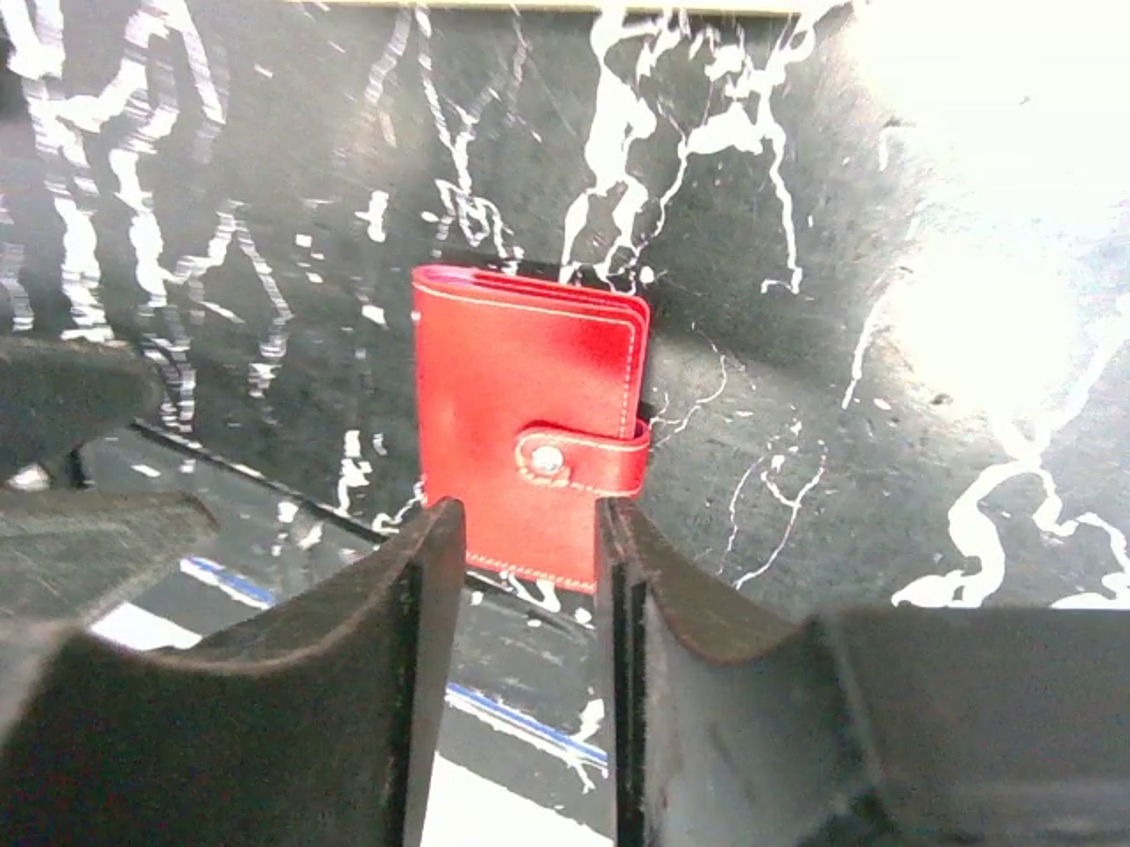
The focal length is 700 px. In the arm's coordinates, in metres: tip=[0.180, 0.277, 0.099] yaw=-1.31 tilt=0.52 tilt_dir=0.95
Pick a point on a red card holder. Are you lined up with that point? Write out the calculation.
Red card holder: at (527, 362)
Where the gripper would land: (612, 385)
Error right in the image ≈ -0.027 m
Error up in the image ≈ 0.004 m
Image right, in the arm's axes = (cos(yaw), sin(yaw)) = (cos(-1.31), sin(-1.31)) = (0.258, -0.966)
Image up, in the arm's axes = (-sin(yaw), cos(yaw)) = (0.966, 0.258)
Move = error right · image right + error up · image up = -0.027 · (0.258, -0.966) + 0.004 · (0.966, 0.258) = (-0.003, 0.027) m
Target = tip + move = (0.180, 0.277) + (-0.003, 0.027) = (0.177, 0.304) m
Length of the move = √((-0.003)² + 0.027²) = 0.027 m
Lined up (within 0.02 m)? 0.027 ≥ 0.02, so no
